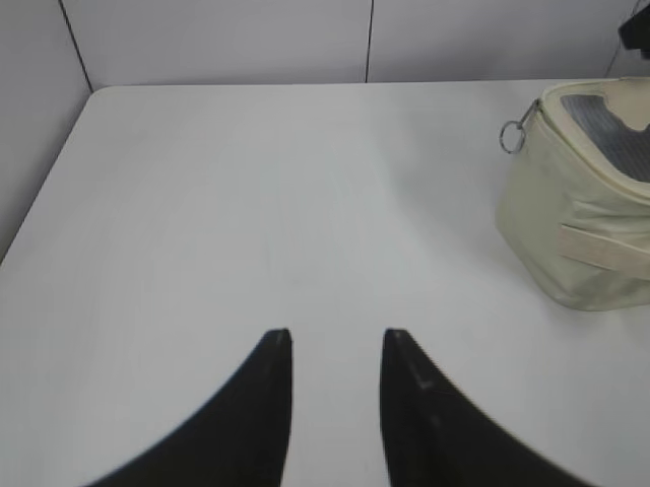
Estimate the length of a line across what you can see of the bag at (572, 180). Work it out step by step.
Physical size ≈ 19.6 cm
Edge pixels: (572, 81), (572, 308)
Size in pixels = 308 - 81 = 227 px
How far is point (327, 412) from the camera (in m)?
0.372
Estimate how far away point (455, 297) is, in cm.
45.0
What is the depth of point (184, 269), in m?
0.465
